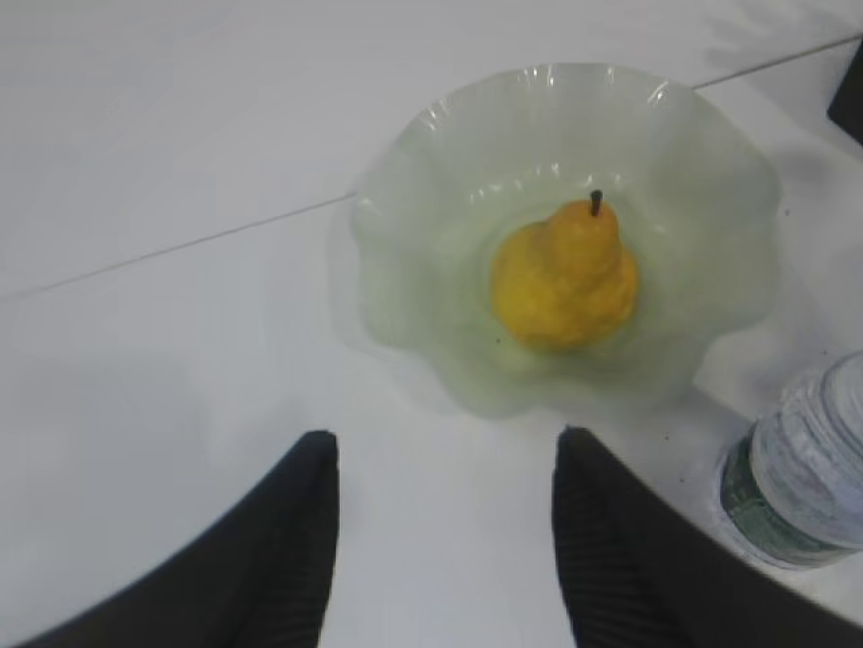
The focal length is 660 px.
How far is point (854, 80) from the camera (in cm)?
37.9
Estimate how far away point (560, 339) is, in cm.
33.1
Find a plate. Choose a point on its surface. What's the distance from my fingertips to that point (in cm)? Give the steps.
Where the fingertips would meet: pixel (444, 477), depth ≈ 12.0 cm
Plate: pixel (445, 149), depth ≈ 40.1 cm
Ahead = object depth - fingertip depth = 40.1 - 12.0 = 28.1 cm
Right of the fingertips ≈ 0.6 cm
Down from the fingertips ≈ -12.4 cm
Straight-line distance = √(ahead² + right² + down²) = √(28.1² + 0.6² + (-12.4)²) = 30.7 cm
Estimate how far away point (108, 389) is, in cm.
41.1
